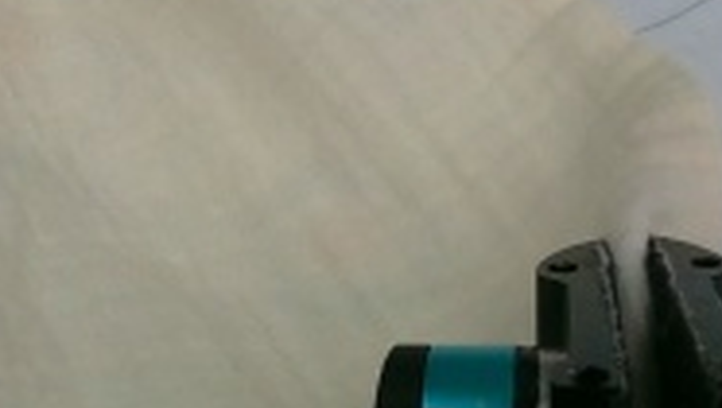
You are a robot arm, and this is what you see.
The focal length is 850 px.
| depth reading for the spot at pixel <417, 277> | 11.9 cm |
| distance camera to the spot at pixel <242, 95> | 14.9 cm |
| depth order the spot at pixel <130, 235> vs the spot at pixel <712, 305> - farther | the spot at pixel <130, 235> |
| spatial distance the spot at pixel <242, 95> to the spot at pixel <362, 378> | 5.4 cm |
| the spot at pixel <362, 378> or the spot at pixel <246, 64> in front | the spot at pixel <362, 378> |
